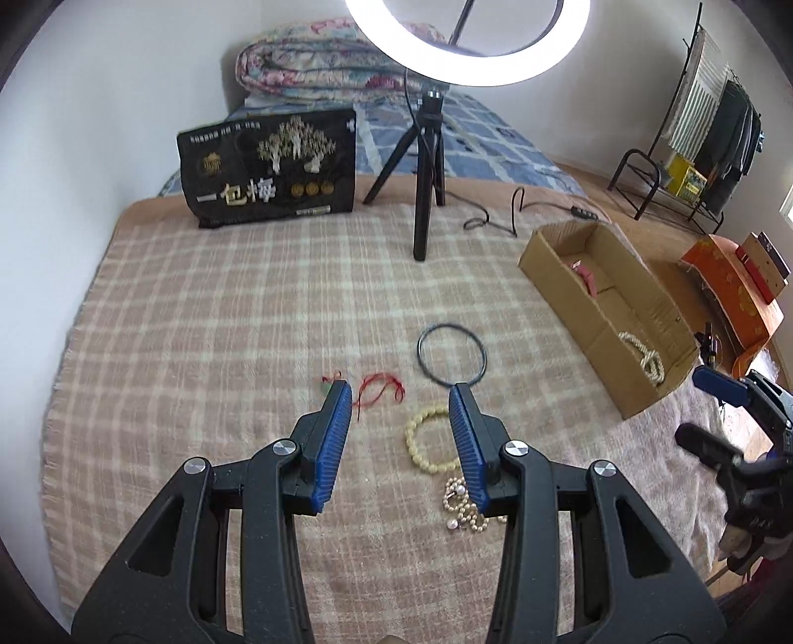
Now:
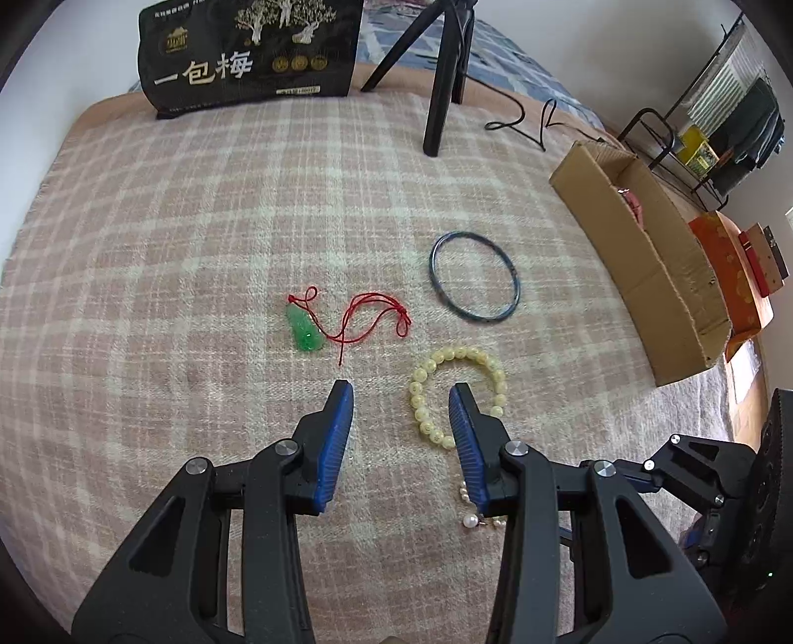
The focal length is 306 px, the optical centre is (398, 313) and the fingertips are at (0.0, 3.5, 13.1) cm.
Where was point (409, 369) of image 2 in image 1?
[404, 421]
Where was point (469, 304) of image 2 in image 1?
[446, 375]
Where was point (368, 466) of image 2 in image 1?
[378, 484]
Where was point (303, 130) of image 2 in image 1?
[321, 248]
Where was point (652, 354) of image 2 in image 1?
[615, 394]
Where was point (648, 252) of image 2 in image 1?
[595, 313]
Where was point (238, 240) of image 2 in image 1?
[283, 338]
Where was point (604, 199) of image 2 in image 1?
[558, 275]
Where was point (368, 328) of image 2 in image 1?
[376, 396]
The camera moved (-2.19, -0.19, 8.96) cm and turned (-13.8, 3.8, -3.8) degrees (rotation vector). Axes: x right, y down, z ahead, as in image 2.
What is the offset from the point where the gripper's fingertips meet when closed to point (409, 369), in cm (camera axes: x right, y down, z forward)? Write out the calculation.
Match in image 1: (404, 421)
Lens distortion: small
Corrected for the turn = (404, 421) rotated by (13.8, -3.8, 3.8) degrees = (379, 343)
Disparity in x = 379 − 409 = -30 px
Pixels from centre = 379 − 398 = -19 px
Depth = (focal length × move right − pixels from centre × move ahead) / disparity = (306 × (-2.19) − (-19) × 8.96) / (-30) = (-670.14 − (-170.24)) / (-30) = -499.9 / (-30) = 16.7 cm
Right of the camera = (x − centre x) × depth / focal length = (409 − 398) × 16.7 / 306 = 0.6 cm
Down from the camera = (y − centre y) × depth / focal length = (369 − 313) × 16.7 / 306 = 3.1 cm
Offset = (right, down, depth) − fingertips = (0.6, 3.1, 16.7) − (0.0, 3.5, 13.1) = (0.6, -0.4, 3.6) cm
Between the fingers? no
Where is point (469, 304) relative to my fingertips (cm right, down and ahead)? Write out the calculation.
Match in image 1: (446, 375)
Lens distortion: small
Corrected for the turn = (446, 375) rotated by (13.8, -3.8, 3.8) degrees = (423, 303)
Disparity in x = 423 − 469 = -46 px
Pixels from centre = 423 − 398 = 25 px
Depth = (focal length × move right − pixels from centre × move ahead) / disparity = (306 × (-2.19) − 25 × 8.96) / (-46) = (-670.14 − 224) / (-46) = -894.14 / (-46) = 19.4 cm
Right of the camera = (x − centre x) × depth / focal length = (469 − 398) × 19.4 / 306 = 4.5 cm
Down from the camera = (y − centre y) × depth / focal length = (304 − 313) × 19.4 / 306 = -0.6 cm
Offset = (right, down, depth) − fingertips = (4.5, -0.6, 19.4) − (0.0, 3.5, 13.1) = (4.5, -4.1, 6.3) cm
Between the fingers? no
